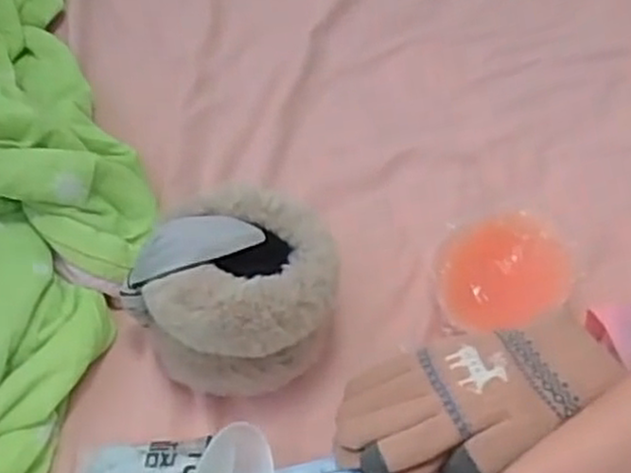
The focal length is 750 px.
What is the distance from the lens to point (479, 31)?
2.695 feet

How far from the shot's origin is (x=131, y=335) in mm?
598

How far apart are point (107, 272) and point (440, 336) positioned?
0.272 m

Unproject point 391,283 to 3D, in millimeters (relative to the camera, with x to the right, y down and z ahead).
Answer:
(66, 41, 647)

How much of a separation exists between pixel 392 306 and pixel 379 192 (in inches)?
4.65

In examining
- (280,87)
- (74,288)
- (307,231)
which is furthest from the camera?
(280,87)

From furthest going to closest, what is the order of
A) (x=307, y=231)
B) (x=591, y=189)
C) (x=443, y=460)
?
(x=591, y=189)
(x=307, y=231)
(x=443, y=460)

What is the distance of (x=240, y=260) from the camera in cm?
52.3

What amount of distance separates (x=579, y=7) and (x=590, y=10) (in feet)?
0.044

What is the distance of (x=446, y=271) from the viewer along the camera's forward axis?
0.625 m

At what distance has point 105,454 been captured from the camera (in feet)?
1.788

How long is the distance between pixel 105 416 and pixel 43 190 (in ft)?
0.638

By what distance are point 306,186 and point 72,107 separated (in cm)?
22.8

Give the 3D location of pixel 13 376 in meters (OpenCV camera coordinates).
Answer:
(-0.223, 0.104, 0.558)

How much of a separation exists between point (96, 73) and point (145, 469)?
1.356ft

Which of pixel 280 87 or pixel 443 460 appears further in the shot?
pixel 280 87

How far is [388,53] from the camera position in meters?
0.800

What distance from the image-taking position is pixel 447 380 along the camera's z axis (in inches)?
20.66

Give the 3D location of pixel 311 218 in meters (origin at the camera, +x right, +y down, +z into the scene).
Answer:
(-0.003, -0.013, 0.565)

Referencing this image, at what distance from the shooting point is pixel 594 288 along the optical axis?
0.620m

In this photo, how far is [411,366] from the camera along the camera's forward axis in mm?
545

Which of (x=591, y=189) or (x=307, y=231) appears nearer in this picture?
(x=307, y=231)

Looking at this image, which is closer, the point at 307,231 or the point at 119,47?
the point at 307,231
